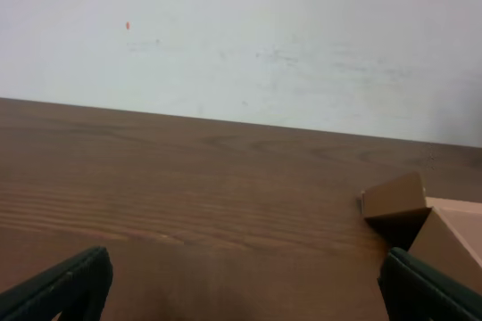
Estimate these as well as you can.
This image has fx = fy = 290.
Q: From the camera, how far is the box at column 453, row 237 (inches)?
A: around 8.8 in
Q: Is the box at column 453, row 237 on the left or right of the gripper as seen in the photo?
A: right
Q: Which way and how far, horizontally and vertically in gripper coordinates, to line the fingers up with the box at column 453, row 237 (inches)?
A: 6.5 in to the right; 3.2 in down
